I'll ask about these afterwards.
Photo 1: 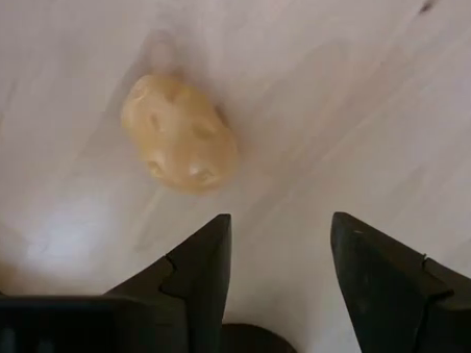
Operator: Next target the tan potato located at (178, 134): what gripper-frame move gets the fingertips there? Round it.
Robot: Travel 4 centimeters to the left, 2 centimeters up and 4 centimeters forward.
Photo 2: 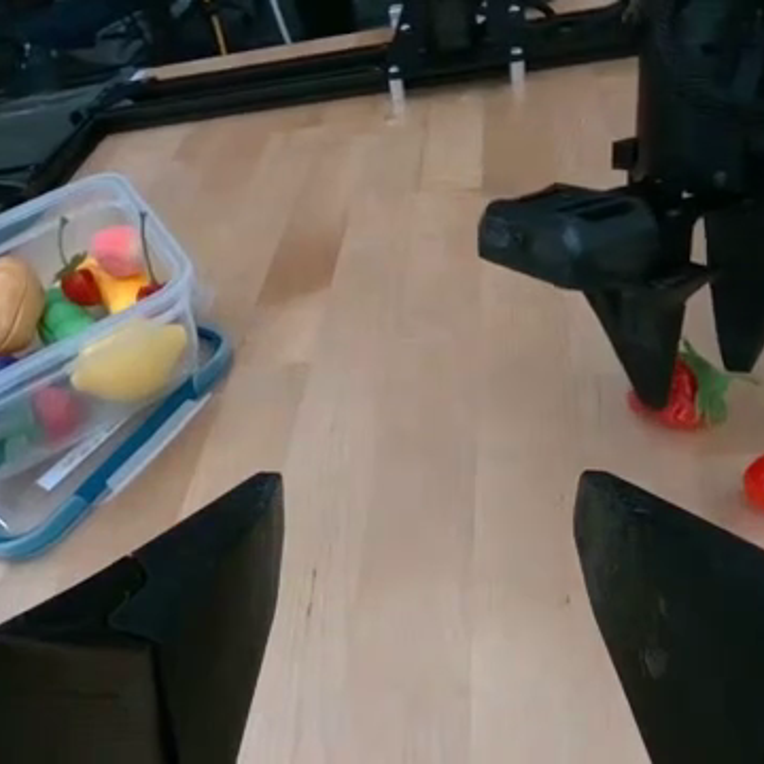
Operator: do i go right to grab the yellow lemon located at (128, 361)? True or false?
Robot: false
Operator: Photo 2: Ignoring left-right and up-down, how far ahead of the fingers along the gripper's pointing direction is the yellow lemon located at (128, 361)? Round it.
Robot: 23 centimeters in the pointing direction.
